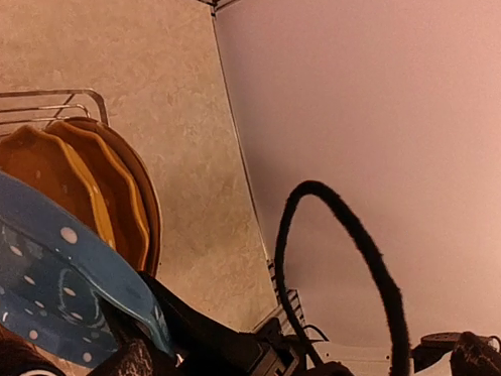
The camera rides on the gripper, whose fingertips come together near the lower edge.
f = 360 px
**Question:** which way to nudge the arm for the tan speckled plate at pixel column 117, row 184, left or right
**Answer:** Left

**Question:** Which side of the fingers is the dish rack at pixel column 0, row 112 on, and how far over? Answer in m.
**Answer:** Left 0.35m

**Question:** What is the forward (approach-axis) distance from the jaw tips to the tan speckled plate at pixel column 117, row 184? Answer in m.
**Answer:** 0.17m

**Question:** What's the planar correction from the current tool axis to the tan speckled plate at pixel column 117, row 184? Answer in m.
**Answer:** Left 0.14m and down 0.03m

